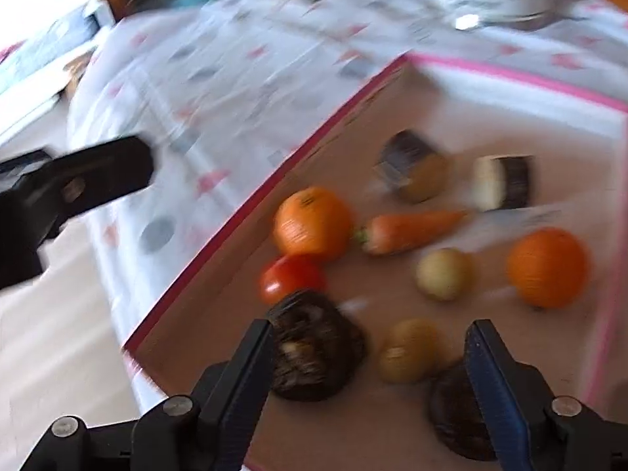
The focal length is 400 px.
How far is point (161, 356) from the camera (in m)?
0.17
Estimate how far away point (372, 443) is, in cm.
15.0
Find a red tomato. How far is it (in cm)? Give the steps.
Position in the image: (289, 275)
Opposite edges: (259, 285), (320, 269)
Size in pixels = √((320 - 259)² + (285 - 269)²) = 63 px
True size ≈ 3.0 cm
Distance from the camera = focal length · true size / size in pixels = 400 · 3.0 / 63 = 19.0 cm
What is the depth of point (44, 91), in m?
1.53
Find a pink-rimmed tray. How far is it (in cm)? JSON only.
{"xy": [363, 458], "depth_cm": 14.6}
